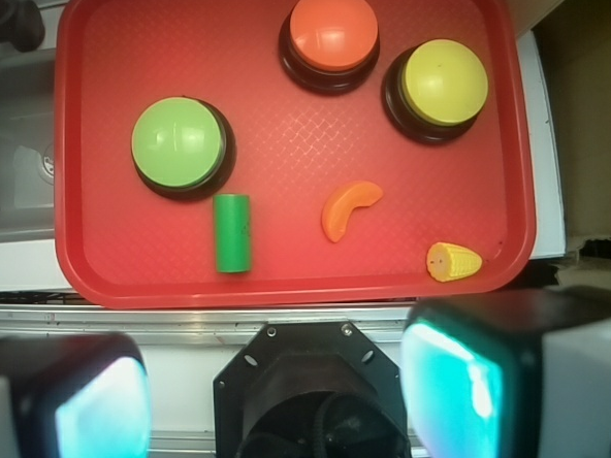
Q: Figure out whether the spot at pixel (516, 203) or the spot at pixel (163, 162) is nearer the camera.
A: the spot at pixel (163, 162)
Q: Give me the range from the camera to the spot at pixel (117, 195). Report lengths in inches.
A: 11.0 inches
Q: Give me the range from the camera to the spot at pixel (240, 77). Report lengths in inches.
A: 11.6 inches
